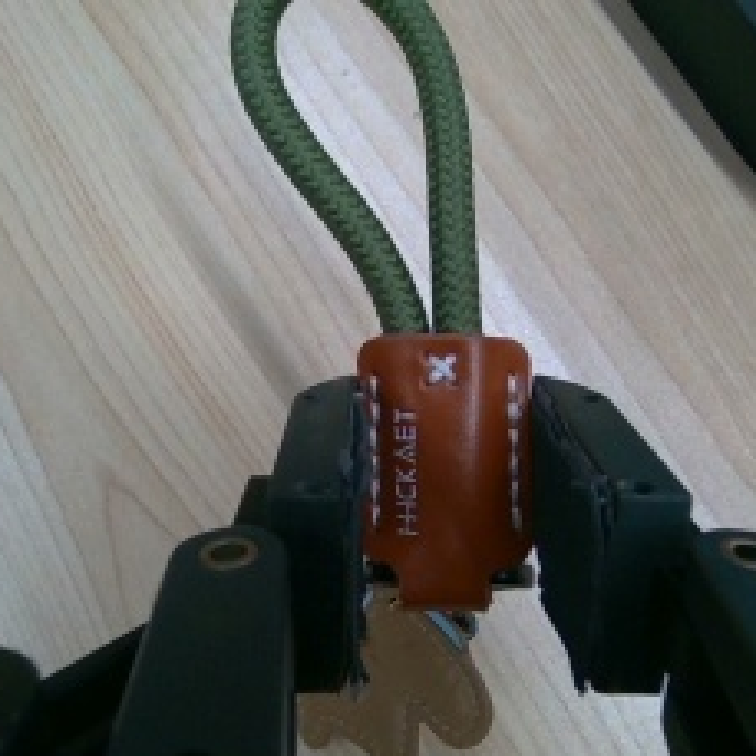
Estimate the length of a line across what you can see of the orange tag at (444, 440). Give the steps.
Real span ≈ 3.7 cm
Edges: (444, 335), (444, 609)
Span in the image = 609 − 335 = 274 px
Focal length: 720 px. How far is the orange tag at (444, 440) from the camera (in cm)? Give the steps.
Distance = focal length × real span ÷ span in the image = 720 × 3.7 ÷ 274 = 9.7 cm
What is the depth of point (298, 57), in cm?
19.3
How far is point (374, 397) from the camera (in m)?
0.101
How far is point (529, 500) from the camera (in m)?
0.098
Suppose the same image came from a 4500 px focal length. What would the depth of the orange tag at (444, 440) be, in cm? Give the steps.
Distance = focal length × real span ÷ span in the image = 4500 × 3.7 ÷ 274 = 60.8 cm
